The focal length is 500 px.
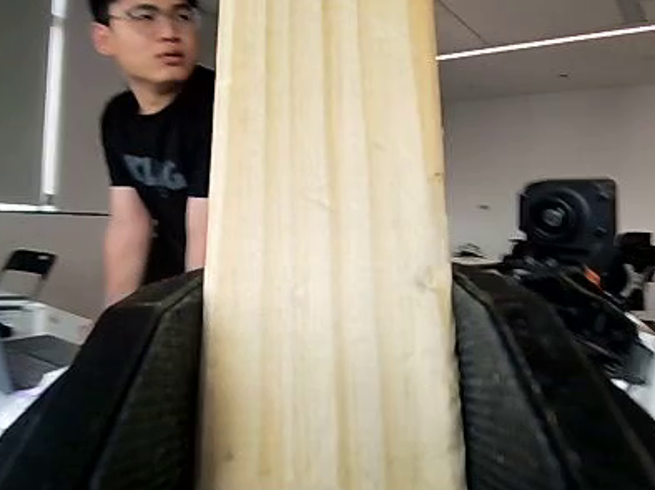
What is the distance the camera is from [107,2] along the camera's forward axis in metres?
0.903

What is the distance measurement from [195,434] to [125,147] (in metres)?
1.067

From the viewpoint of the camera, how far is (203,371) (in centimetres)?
7.8

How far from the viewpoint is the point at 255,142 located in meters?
0.089

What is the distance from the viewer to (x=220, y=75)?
0.306ft

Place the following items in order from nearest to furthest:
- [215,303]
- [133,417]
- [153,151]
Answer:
[133,417] → [215,303] → [153,151]

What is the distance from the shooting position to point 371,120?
0.298 ft

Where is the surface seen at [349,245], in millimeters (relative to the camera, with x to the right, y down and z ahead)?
(4, 0, 85)

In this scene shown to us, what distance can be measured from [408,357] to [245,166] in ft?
0.139

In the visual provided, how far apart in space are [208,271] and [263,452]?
3.0 centimetres

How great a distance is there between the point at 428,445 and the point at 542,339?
0.081ft

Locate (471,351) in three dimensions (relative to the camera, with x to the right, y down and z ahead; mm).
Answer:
(21, 16, 75)

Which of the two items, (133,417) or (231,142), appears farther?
(231,142)

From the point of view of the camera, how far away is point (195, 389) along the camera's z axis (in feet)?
0.249

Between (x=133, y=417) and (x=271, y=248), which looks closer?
(x=133, y=417)

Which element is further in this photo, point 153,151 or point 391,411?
point 153,151

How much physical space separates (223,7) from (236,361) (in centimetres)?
6.7

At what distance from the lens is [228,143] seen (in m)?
0.089

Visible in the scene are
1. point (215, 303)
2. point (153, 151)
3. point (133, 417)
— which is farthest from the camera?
point (153, 151)

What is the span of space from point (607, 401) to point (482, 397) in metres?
0.016

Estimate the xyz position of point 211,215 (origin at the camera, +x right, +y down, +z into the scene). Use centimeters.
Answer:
(-2.0, -0.5, 8.7)

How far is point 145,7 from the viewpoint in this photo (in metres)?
0.892

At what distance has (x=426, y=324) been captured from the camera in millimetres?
81
